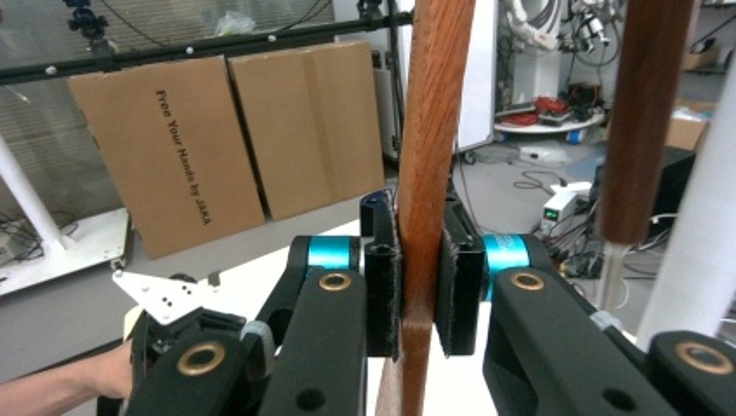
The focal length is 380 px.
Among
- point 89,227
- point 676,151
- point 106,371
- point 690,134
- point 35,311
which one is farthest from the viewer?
point 89,227

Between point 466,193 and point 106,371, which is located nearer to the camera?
point 106,371

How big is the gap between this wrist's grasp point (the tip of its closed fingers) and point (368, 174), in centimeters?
227.1

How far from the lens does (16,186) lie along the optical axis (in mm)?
1828

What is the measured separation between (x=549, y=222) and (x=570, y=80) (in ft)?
6.674

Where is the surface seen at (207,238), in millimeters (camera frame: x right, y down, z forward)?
(-891, 174, 2084)

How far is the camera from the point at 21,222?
2.158m

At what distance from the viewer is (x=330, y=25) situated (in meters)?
1.312

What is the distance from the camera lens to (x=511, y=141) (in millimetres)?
2944

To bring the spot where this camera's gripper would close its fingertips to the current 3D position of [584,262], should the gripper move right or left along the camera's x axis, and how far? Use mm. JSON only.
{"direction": "right", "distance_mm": 884}

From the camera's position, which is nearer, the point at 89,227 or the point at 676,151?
the point at 676,151

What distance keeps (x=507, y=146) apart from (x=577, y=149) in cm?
47.0

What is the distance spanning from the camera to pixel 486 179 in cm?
243.1

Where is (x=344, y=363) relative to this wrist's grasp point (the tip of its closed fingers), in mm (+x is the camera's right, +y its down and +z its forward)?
(-12, 14, -62)

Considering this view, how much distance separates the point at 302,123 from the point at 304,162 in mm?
216

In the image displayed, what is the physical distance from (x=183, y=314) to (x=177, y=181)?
1.750m

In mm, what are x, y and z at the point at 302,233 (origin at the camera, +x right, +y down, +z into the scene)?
(-361, 145, 2083)

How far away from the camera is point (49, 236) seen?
2.001 m

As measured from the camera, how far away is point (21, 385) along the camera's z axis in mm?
411

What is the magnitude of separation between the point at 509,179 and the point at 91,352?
2.314 meters

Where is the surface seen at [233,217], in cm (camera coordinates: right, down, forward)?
(-75.6, 5.9, 211.2)

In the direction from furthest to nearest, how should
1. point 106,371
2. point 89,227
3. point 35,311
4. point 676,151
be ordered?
point 89,227 > point 35,311 > point 676,151 > point 106,371

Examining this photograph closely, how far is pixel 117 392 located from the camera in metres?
0.392

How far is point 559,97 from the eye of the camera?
9.990 ft

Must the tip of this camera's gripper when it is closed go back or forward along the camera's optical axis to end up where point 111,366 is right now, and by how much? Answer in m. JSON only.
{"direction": "forward", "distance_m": 0.277}

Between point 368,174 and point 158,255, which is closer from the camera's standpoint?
point 158,255

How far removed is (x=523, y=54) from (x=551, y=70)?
0.244 m
